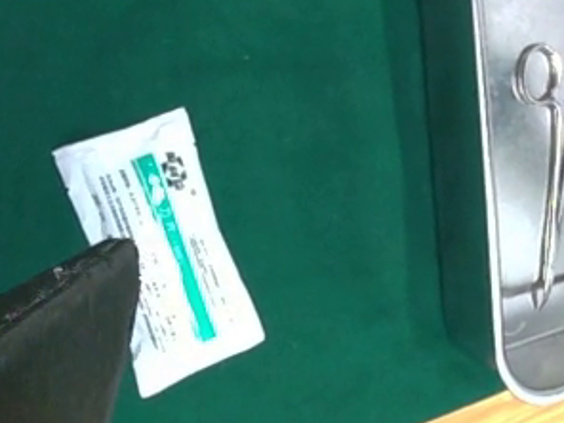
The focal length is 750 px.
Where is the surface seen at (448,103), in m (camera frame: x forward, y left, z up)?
(0.296, -0.068, 0.044)

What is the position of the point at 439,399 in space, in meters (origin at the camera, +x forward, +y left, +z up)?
(0.328, -0.070, -0.083)

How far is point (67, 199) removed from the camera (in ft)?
0.840

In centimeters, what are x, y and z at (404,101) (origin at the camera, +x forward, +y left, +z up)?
(30.7, -5.2, 4.6)

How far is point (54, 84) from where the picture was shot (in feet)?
0.821

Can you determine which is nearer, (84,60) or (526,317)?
(84,60)

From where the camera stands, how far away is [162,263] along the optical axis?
0.269m

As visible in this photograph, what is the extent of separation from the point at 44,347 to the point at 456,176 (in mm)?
219

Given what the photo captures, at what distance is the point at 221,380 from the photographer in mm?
285

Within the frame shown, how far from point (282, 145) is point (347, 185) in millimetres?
33

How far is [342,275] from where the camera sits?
0.303 m

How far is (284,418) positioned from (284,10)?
0.158 m

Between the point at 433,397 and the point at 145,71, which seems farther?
the point at 433,397

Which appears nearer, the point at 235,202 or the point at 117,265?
the point at 117,265

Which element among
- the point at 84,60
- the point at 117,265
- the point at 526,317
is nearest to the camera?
the point at 117,265

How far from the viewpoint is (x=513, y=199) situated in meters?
0.337

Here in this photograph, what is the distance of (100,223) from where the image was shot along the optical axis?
0.854 feet

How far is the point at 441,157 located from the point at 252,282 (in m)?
0.095

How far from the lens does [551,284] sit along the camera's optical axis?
0.352 m

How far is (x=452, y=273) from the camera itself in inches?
12.48

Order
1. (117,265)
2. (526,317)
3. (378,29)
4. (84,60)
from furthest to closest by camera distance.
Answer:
(526,317) → (378,29) → (84,60) → (117,265)

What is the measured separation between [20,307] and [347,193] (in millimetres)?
201

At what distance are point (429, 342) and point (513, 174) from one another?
0.086 metres
